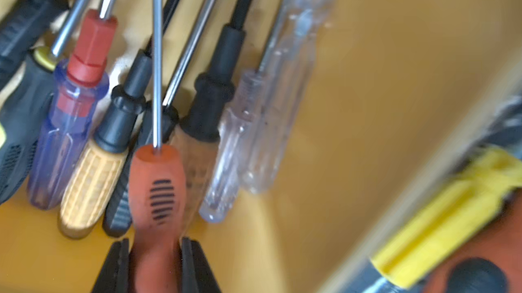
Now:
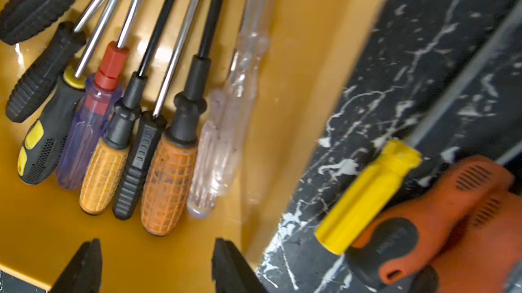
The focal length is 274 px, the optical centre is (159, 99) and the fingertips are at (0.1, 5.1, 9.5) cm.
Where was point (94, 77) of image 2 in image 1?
[67, 65]
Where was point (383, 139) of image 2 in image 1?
[469, 145]
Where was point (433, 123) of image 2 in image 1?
out of view
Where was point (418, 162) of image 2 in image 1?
out of view
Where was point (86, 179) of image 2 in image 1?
[71, 195]
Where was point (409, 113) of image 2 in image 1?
[511, 111]
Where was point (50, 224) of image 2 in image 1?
[17, 257]
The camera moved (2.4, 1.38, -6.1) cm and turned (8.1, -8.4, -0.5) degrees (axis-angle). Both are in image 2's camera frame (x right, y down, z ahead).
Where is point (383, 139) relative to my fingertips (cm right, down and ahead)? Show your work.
Same point in image 1: (469, 145)
Lens distortion: small
Without the rotation = (469, 145) rotated by (-8.1, 8.4, 0.5) degrees = (596, 205)
Disparity in x = 596 - 383 = 213 px
Pixels from centre = 596 - 159 = 437 px
Depth = (focal length · move right - pixels from centre · move ahead) / disparity = (274 · 2.4 - 437 · (-6.1)) / 213 = (657.6 - (-2665.7)) / 213 = 3323.3 / 213 = 15.6 cm
Right of the camera ≈ 12.8 cm
Down from the camera ≈ 2.1 cm
From the fingertips = (right, down, depth) - fingertips = (12.8, 2.1, 15.6) - (0.1, 5.1, 9.5) = (12.7, -3.0, 6.1) cm
Between the fingers? no
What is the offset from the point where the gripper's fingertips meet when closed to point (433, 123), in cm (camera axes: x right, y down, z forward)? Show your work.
Same point in image 1: out of view, so can't triangulate
Depth by eye ≈ 14.6 cm
Right of the camera = (x - centre x) · depth / focal length = (433 - 159) · 14.6 / 274 = 14.6 cm
Down from the camera = (y - centre y) · depth / focal length = (123 - 99) · 14.6 / 274 = 1.3 cm
From the fingertips = (right, down, depth) - fingertips = (14.6, 1.3, 14.6) - (0.1, 5.1, 9.5) = (14.5, -3.8, 5.1) cm
Between the fingers? no
